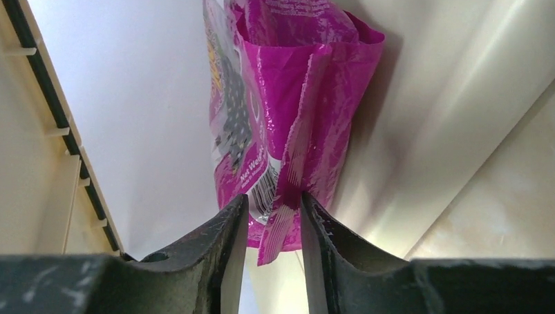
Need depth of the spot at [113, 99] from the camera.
about 0.475 meters
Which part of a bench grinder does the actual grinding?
The spinning abrasive wheel
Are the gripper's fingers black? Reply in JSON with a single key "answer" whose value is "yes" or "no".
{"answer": "yes"}
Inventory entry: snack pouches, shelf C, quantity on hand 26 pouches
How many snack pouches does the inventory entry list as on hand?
The entry lists 26 pouches on hand.
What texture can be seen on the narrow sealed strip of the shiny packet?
Fine crimped ridges
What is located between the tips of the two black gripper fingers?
The end of a shiny magenta bag is between the fingertips.
